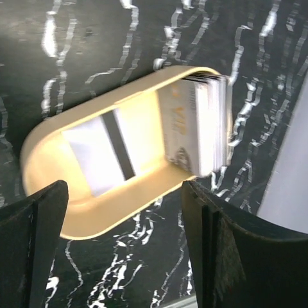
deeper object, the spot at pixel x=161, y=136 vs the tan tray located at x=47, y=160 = The spot at pixel x=161, y=136
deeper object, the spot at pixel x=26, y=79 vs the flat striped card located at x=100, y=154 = The flat striped card located at x=100, y=154
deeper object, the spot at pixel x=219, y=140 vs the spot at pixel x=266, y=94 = The spot at pixel x=266, y=94
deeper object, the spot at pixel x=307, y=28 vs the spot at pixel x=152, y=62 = The spot at pixel x=307, y=28
